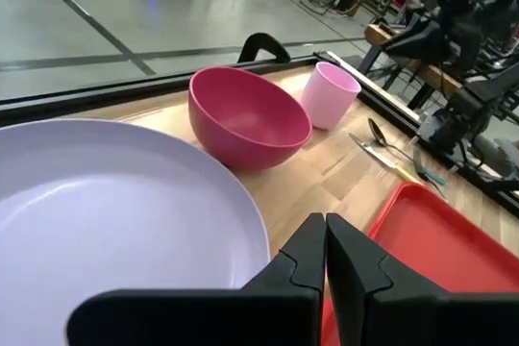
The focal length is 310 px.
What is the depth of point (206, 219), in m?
0.312
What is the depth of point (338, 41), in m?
4.529
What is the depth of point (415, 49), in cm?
48.4
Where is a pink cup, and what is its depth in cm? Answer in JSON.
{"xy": [333, 89], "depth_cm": 49.9}
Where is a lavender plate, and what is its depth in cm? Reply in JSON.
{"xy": [123, 212], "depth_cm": 27.9}
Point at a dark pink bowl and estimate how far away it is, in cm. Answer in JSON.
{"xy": [250, 119], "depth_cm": 43.1}
